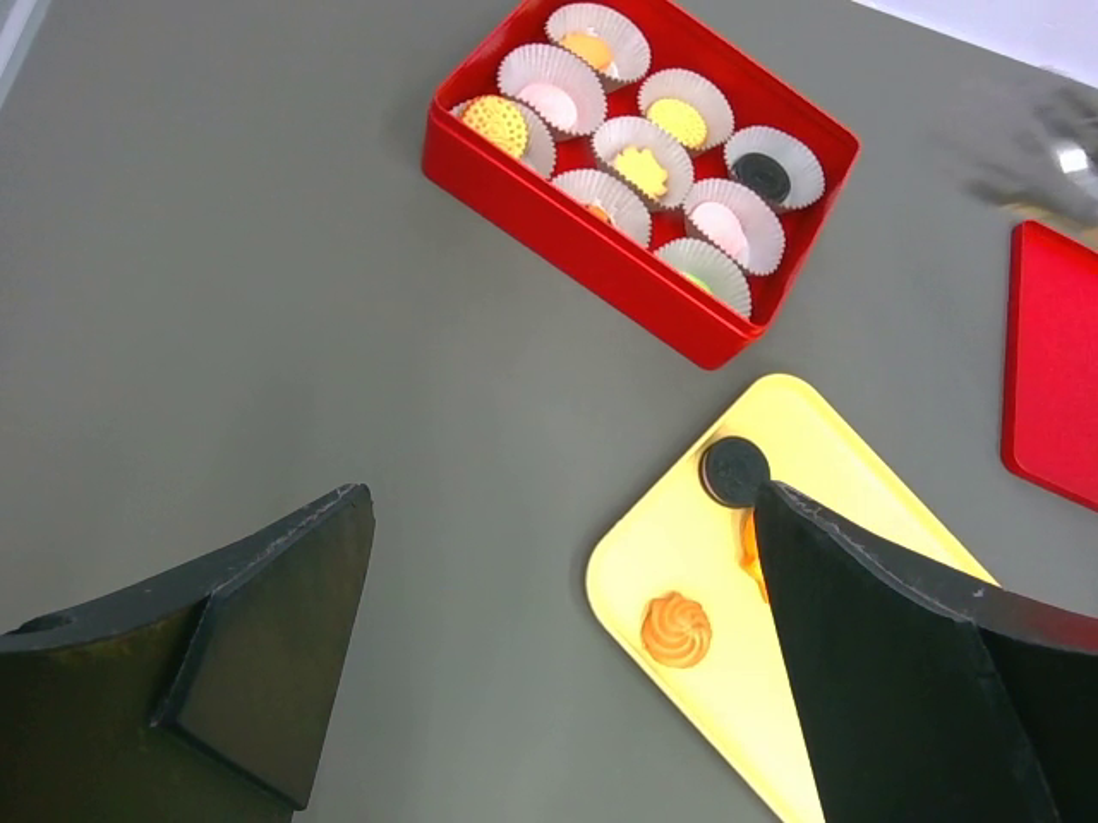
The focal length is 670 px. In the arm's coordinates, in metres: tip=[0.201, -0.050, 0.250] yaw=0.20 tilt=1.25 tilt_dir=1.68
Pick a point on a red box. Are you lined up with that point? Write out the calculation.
Red box: at (524, 204)
Going straight down, the gripper lands at: (443, 597)
Offset right in the picture ≈ 0.030 m
Offset up in the picture ≈ 0.232 m
Picture right, in the arm's axes = (cos(yaw), sin(yaw)) = (cos(0.20), sin(0.20)) = (0.980, 0.199)
Picture up, in the arm's axes = (-sin(yaw), cos(yaw)) = (-0.199, 0.980)
Move = offset right × picture right + offset up × picture up = 0.030 × (0.980, 0.199) + 0.232 × (-0.199, 0.980) = (-0.017, 0.233) m
Goal = tip + move = (0.201, -0.050) + (-0.017, 0.233) = (0.184, 0.183) m
Length of the move = √((-0.017)² + 0.233²) = 0.234 m
Lined up (within 0.02 m)? 0.234 ≥ 0.02, so no
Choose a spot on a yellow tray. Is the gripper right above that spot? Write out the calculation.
Yellow tray: at (676, 540)
Going straight down, the gripper lands at: (443, 597)
Offset right in the picture ≈ 0.138 m
Offset up in the picture ≈ 0.038 m
Picture right, in the arm's axes = (cos(yaw), sin(yaw)) = (cos(0.20), sin(0.20)) = (0.980, 0.199)
Picture up, in the arm's axes = (-sin(yaw), cos(yaw)) = (-0.199, 0.980)
Move = offset right × picture right + offset up × picture up = 0.138 × (0.980, 0.199) + 0.038 × (-0.199, 0.980) = (0.128, 0.065) m
Goal = tip + move = (0.201, -0.050) + (0.128, 0.065) = (0.329, 0.015) m
Length of the move = √(0.128² + 0.065²) = 0.144 m
Lined up (within 0.02 m)? 0.144 ≥ 0.02, so no
